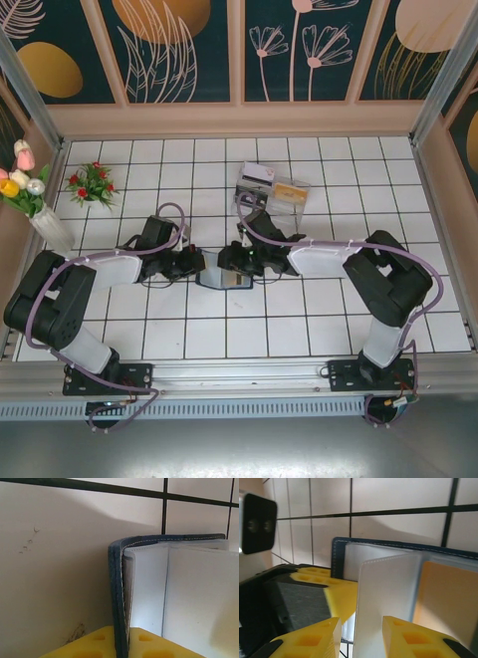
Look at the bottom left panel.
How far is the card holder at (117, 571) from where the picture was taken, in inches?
3.1 in
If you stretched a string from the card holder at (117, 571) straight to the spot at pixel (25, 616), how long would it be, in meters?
0.041 m
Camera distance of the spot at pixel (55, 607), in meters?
0.091 m
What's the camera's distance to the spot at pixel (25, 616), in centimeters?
8.3 cm
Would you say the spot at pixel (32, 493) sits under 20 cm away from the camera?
Yes
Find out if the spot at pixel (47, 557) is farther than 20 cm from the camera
No
